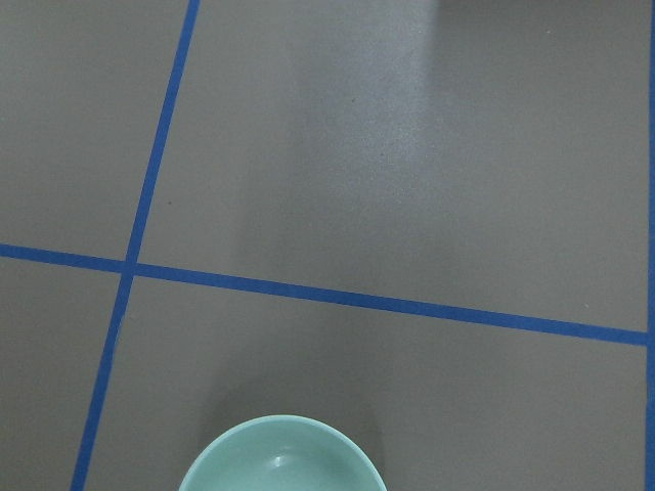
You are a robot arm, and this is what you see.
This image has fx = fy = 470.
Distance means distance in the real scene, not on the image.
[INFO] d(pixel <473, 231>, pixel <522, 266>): 45 millimeters
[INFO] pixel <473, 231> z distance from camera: 370 millimeters
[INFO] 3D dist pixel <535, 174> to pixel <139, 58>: 350 millimeters
